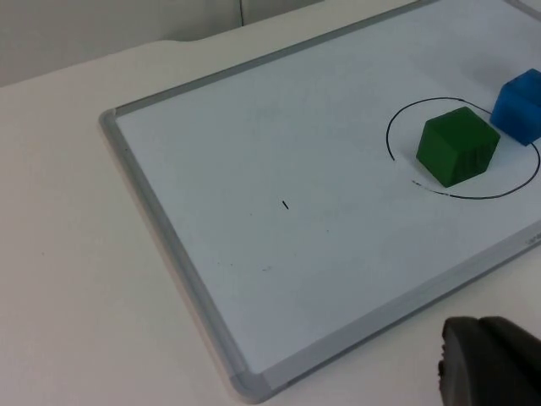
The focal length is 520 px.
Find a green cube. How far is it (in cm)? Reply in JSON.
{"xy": [456, 146], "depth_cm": 47.7}
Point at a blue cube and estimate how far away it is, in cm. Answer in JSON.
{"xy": [517, 105], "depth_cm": 51.1}
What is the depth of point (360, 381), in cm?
39.3
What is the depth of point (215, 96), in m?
0.626
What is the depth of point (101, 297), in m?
0.451
